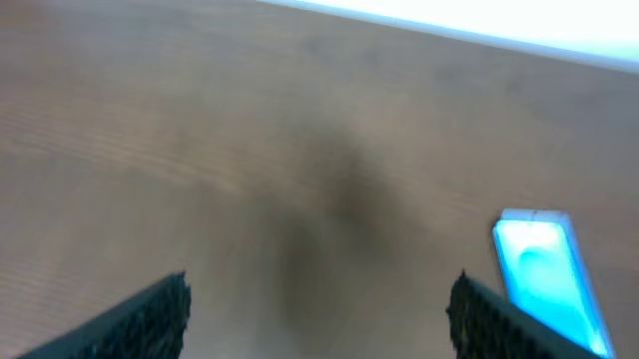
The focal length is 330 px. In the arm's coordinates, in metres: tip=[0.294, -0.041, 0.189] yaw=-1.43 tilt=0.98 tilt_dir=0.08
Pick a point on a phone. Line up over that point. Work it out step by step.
Phone: pixel (546, 280)
Where the gripper would land: (299, 338)
Error right in the image ≈ 0.224 m
Error up in the image ≈ 0.049 m
Image right, in the arm's axes = (cos(yaw), sin(yaw)) = (cos(-1.43), sin(-1.43)) = (0.140, -0.990)
Image up, in the arm's axes = (-sin(yaw), cos(yaw)) = (0.990, 0.140)
Move = error right × image right + error up × image up = 0.224 × (0.140, -0.990) + 0.049 × (0.990, 0.140) = (0.080, -0.215) m
Target = tip + move = (0.294, -0.041) + (0.080, -0.215) = (0.374, -0.256) m
Length of the move = √(0.080² + (-0.215)²) = 0.229 m
Already lined up (within 0.02 m)? 0.229 ≥ 0.02, so no
